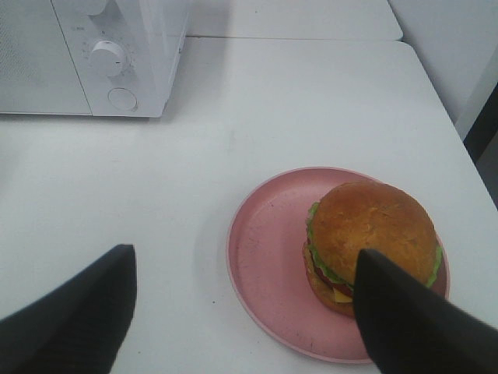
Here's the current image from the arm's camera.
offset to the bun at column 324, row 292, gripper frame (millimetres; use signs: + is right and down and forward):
[+68, +145, +176]
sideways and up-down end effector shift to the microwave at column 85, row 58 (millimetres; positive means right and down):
[-183, -34]
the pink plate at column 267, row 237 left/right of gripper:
right
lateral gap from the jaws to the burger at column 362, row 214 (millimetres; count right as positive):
+87
